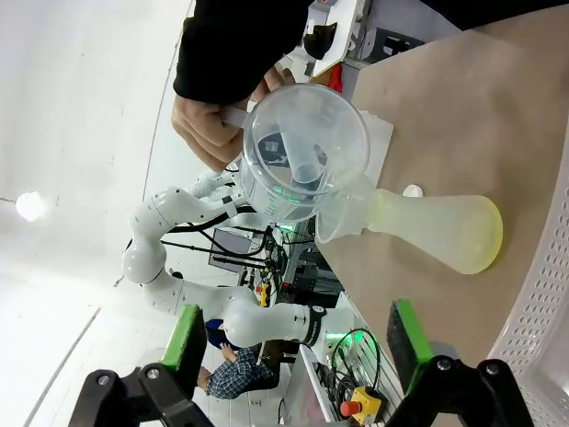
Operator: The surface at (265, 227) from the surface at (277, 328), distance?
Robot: Straight line: 1.19 m.
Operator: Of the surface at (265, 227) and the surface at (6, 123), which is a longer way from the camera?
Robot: Looks like the surface at (6, 123).
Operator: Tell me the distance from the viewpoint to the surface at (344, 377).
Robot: It's 0.88 m away.
